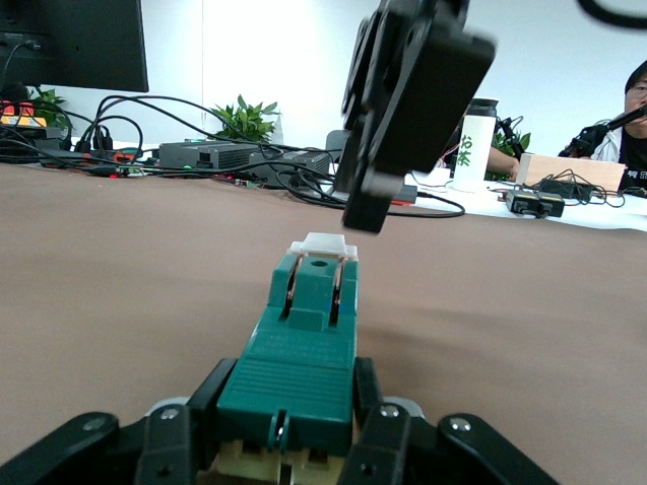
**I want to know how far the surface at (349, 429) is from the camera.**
11.7cm

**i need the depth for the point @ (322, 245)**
22.3cm

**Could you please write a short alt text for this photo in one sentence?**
A gripper holds a green and white object over a brown table, with tangled cables, electronics and a partly visible person in the background.

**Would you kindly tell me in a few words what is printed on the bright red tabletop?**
The tabletop is brown and plain.

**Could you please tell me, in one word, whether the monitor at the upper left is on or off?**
Off

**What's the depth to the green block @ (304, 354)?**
14.7cm

